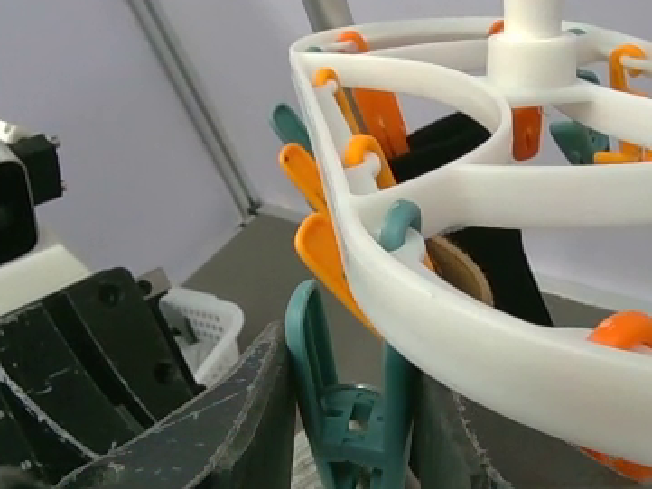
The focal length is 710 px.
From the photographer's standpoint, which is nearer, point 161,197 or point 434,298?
point 434,298

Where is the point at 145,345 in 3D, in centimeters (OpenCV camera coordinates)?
(-5.8, 3.3, 23.3)

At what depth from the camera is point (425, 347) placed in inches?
3.86

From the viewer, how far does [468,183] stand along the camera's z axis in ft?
0.449

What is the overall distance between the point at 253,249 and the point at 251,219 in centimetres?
11.2

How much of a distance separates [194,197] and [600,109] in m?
0.965

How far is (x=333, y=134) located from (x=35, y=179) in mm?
128

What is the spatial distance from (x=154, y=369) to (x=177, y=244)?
890 mm

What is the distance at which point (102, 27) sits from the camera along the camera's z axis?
3.089 ft

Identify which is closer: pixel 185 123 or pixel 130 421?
pixel 130 421

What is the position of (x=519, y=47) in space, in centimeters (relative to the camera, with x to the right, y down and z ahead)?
(5.2, -5.3, 18.6)

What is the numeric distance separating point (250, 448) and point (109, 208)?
3.180 ft

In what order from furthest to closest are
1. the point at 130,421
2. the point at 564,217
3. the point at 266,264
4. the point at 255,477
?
the point at 266,264 > the point at 130,421 > the point at 564,217 > the point at 255,477

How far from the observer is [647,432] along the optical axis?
0.079 m

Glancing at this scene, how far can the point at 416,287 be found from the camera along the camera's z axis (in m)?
0.101

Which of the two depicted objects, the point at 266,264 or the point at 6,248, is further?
the point at 266,264

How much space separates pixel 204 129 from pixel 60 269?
0.844 m

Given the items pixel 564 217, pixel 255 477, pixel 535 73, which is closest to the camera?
pixel 255 477

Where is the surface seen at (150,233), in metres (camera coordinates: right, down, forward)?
(-0.257, -0.016, 1.064)

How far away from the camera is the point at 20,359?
217 mm

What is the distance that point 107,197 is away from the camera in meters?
1.003

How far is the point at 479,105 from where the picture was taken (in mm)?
192

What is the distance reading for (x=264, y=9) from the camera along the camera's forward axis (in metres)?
0.828
